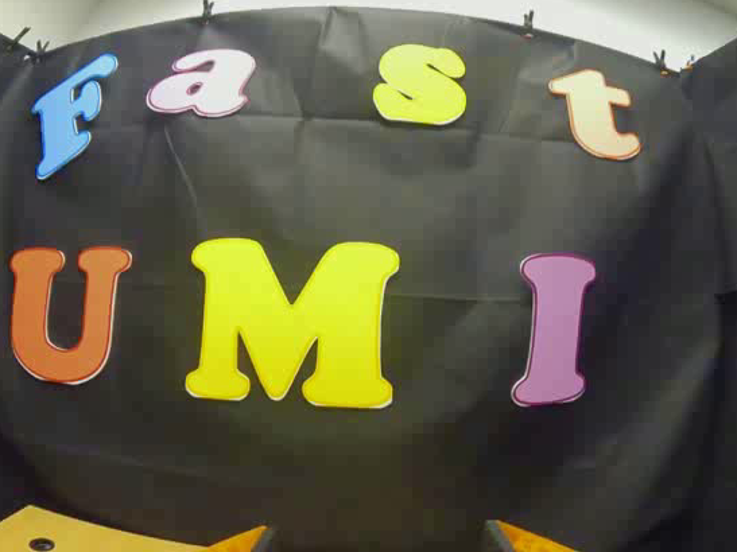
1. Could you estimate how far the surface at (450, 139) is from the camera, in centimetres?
81.9 cm
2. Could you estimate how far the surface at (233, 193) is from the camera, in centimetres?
77.3 cm
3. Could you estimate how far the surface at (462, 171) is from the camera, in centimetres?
80.7 cm
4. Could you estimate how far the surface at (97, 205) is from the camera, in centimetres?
74.0 cm
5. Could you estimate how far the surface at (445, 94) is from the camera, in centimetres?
83.9 cm
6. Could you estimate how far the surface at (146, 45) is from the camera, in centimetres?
80.9 cm
